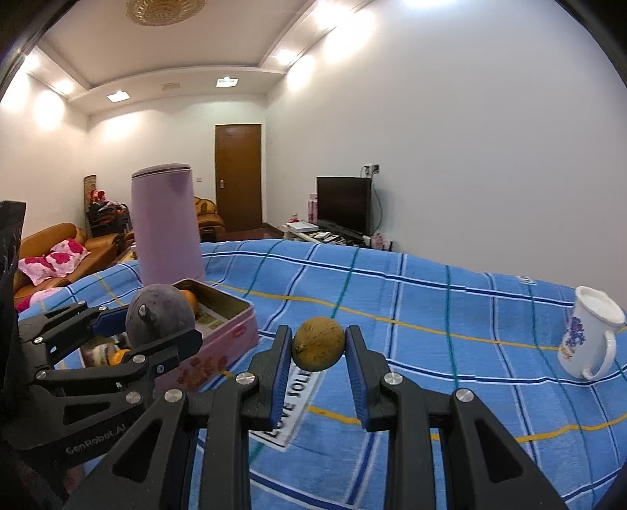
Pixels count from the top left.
> Could you check if the blue checked cloth at pixel 431,314 is closer to the camera than 5 inches?
No
> What's nearer the camera in this picture, the open pink tin at pixel 235,334 or the small brown fruit at pixel 318,344?
small brown fruit
> Who is nearer to the camera, the point at 144,341 or the point at 402,392?
point at 402,392
> For this photo, is the point at 139,385 or the point at 290,305 closer to the camera?
point at 139,385
